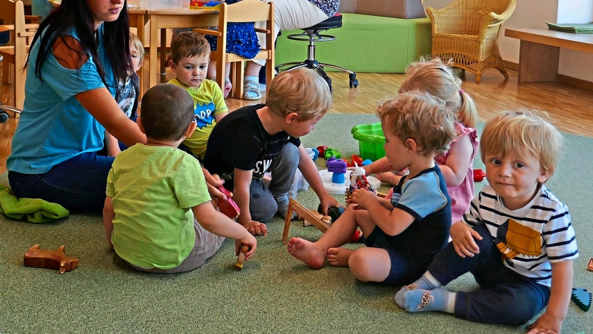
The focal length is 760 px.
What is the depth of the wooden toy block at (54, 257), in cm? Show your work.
Opposite edges: (24, 252), (78, 264)
Real span ~ 14.7 cm
Span in pixels = sqrt((78 - 24)**2 + (264 - 252)**2) = 55 px
Distance = focal length * real span / span in pixels = 760 * 14.7 / 55 = 203.1 cm
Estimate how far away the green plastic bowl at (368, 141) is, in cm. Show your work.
Opposite edges: (373, 123), (373, 161)
Real span ~ 16.2 cm
Span in pixels = 161 - 123 = 38 px
Distance = focal length * real span / span in pixels = 760 * 16.2 / 38 = 324.0 cm
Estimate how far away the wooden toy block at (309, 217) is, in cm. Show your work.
Opposite edges: (284, 220), (329, 220)
Real span ~ 13.7 cm
Span in pixels = 329 - 284 = 45 px
Distance = focal length * real span / span in pixels = 760 * 13.7 / 45 = 231.4 cm
